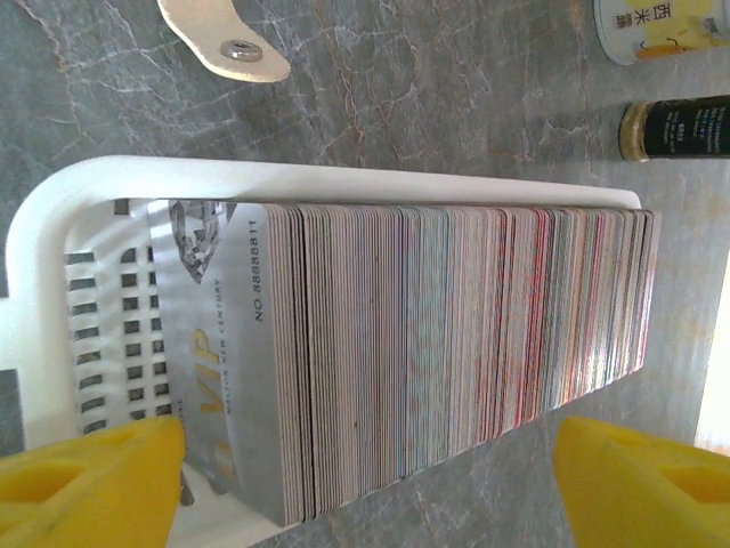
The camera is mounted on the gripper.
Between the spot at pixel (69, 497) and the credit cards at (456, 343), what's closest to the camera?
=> The spot at pixel (69, 497).
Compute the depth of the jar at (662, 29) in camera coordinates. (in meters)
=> 0.238 m.
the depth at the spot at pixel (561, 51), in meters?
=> 0.241 m.
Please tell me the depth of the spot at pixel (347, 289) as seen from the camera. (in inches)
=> 4.4 in.
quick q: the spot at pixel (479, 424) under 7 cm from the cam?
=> No.
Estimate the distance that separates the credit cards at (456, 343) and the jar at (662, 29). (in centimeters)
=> 22.3 cm.
